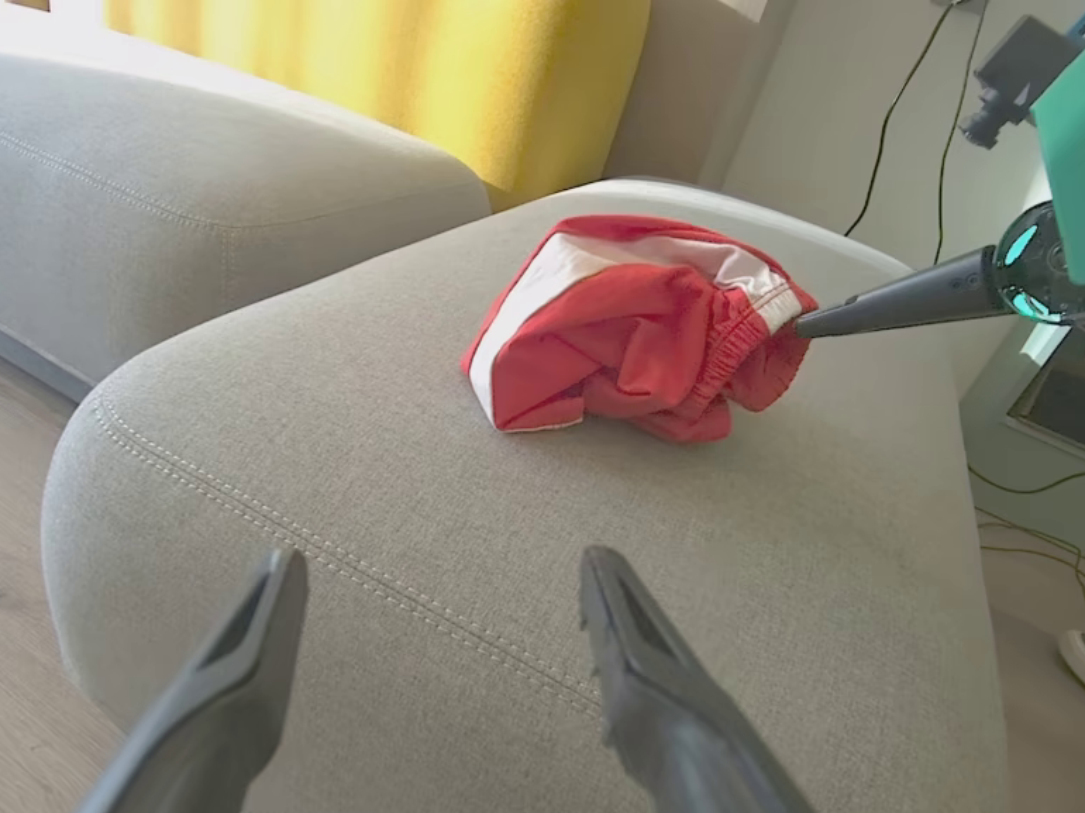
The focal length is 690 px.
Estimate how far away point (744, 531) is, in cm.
35.7
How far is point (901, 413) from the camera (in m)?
0.52
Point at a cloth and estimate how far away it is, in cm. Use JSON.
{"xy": [639, 333], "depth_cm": 35.7}
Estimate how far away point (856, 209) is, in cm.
125.6
